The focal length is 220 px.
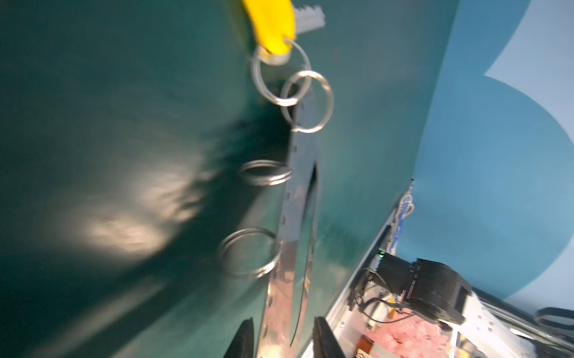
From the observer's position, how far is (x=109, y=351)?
7.0 centimetres

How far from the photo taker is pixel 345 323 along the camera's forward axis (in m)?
0.396

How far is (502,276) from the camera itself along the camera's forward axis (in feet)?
1.938

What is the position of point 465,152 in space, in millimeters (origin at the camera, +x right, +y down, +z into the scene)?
(422, -54, 545)

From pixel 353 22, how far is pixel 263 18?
0.294 ft

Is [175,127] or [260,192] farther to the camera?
[260,192]

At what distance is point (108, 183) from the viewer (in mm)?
62

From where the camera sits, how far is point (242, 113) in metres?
0.095

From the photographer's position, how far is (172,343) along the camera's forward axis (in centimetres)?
9.1

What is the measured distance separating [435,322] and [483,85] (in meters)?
0.451

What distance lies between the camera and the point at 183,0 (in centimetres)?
6.9

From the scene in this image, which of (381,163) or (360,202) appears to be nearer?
(360,202)

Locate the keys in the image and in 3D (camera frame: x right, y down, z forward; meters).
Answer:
(268, 9), at (-0.007, -0.056, 0.086)

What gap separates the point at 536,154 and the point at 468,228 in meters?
0.212

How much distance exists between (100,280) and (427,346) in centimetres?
109.1

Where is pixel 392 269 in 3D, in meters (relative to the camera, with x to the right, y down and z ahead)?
(0.192, 0.155, 0.395)

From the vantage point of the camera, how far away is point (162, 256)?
0.079 meters

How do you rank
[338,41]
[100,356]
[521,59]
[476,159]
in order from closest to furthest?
[100,356]
[338,41]
[521,59]
[476,159]
